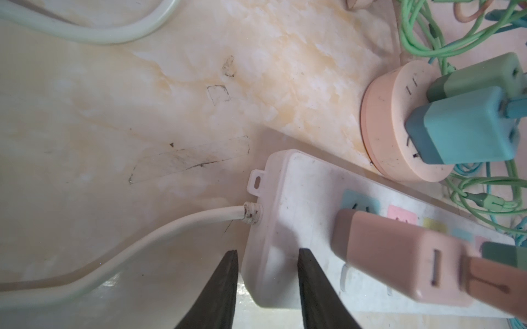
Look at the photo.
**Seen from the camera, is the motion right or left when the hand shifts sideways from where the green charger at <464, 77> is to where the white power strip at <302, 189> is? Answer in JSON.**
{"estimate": "left"}

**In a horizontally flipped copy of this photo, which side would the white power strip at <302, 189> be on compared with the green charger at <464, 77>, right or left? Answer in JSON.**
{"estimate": "right"}

